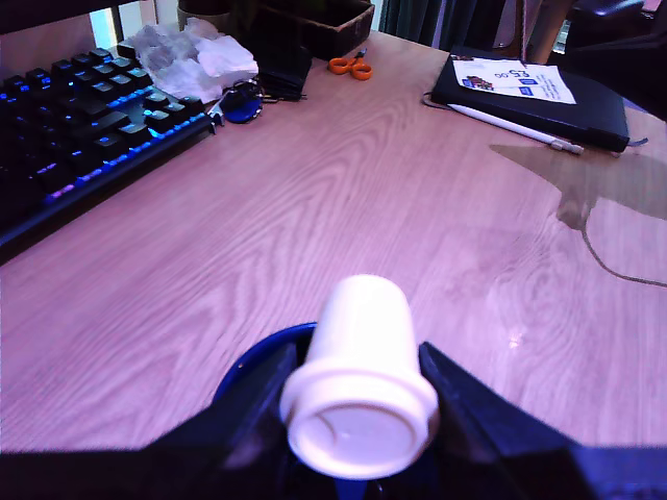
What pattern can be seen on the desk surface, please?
Wood grain
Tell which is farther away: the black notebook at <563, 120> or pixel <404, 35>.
Pixel <404, 35>.
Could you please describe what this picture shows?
A dark gripper holds a pale, capsule-shaped object above a wooden desk with a lit keyboard, crumpled tissue, orange-handled scissors, and a black notebook with a pen beside it.
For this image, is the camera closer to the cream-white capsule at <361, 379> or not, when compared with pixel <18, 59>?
Yep.
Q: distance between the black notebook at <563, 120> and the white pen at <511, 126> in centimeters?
5.4 centimeters.
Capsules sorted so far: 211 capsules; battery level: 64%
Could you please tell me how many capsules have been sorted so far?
So far, 211 capsules have been sorted.
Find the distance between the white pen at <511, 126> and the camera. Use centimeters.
50.3 centimeters.
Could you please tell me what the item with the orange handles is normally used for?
It is normally used for cutting things such as paper.
